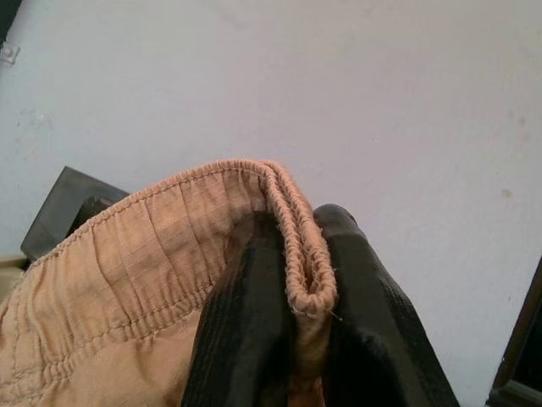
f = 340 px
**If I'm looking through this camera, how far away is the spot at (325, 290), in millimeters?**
I'd say 60 mm.

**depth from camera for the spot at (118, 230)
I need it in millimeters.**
102 mm from the camera.

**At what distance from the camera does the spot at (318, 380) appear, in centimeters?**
Close to 6.5 cm.

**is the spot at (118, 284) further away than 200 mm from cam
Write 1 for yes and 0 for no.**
0

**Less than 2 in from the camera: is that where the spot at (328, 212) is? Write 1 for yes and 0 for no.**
0

